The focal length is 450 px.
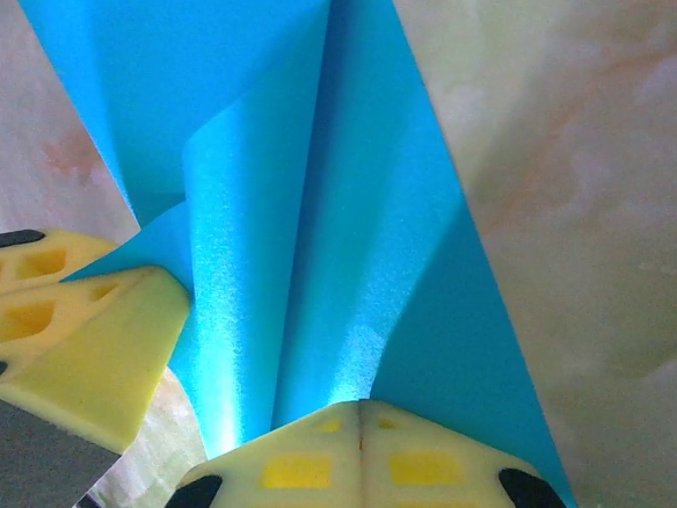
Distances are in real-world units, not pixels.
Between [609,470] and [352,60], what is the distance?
6.8 centimetres

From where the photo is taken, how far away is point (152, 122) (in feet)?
0.354

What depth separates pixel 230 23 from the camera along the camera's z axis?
7.7 cm

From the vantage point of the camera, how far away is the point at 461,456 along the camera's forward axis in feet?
0.224

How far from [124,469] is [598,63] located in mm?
330

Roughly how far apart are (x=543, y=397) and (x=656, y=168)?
0.117 feet

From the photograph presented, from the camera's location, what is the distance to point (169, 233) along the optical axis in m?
0.105

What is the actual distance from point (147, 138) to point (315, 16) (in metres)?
0.066

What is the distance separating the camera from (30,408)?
0.274 ft

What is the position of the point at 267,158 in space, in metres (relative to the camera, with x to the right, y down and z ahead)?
(-0.013, -0.017, 0.083)

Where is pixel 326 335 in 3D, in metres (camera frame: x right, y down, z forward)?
(-0.002, 0.017, 0.092)

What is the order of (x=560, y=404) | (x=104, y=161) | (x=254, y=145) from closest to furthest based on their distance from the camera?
(x=560, y=404)
(x=254, y=145)
(x=104, y=161)

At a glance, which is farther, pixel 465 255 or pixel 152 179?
pixel 152 179

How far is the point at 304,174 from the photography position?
7.8 cm

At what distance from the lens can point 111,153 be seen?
0.411ft

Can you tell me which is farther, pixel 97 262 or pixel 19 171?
pixel 19 171

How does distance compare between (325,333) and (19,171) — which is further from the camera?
(19,171)

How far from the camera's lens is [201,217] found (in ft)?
0.334

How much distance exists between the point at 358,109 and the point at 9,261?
9.5 cm

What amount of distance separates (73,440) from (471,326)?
81 millimetres

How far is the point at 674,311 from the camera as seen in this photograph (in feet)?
0.161

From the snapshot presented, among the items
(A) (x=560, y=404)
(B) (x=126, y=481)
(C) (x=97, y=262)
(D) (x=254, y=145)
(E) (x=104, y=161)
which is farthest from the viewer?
(B) (x=126, y=481)

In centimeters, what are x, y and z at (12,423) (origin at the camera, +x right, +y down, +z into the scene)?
(-5.9, 3.1, 8.4)
